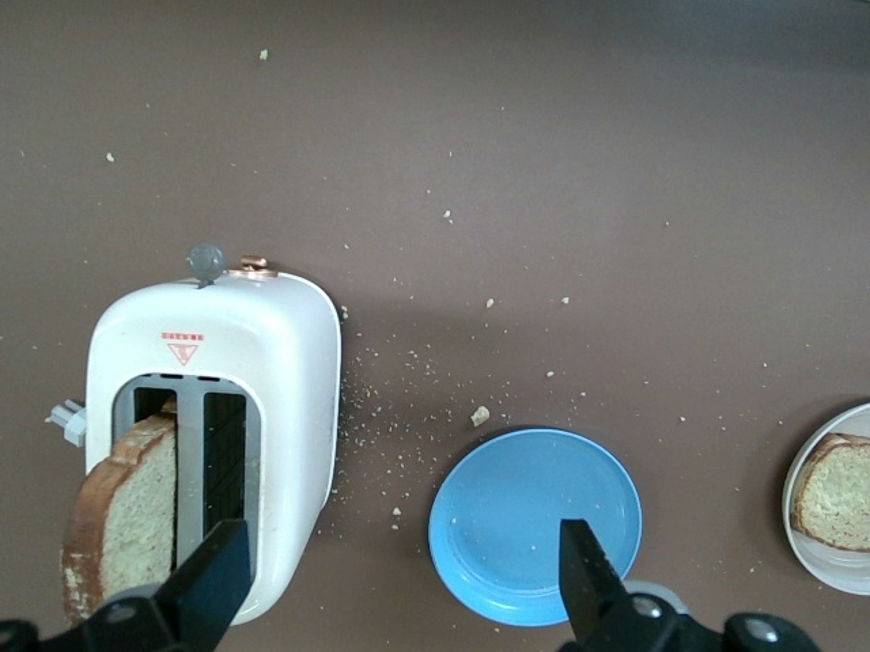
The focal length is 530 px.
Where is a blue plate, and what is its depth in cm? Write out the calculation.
Location: (499, 508)
Opposite edges: (449, 587), (618, 461)
Apparent span = sqrt((618 - 449)^2 + (587 - 461)^2) = 211 px
True span: about 19.7 cm
Depth = focal length * true span / apparent span = 530 * 19.7 / 211 = 49.5 cm
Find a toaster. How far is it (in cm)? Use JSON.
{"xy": [239, 342], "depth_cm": 30.8}
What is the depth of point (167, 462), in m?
0.31
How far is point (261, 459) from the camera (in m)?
0.32
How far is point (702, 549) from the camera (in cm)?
52.1
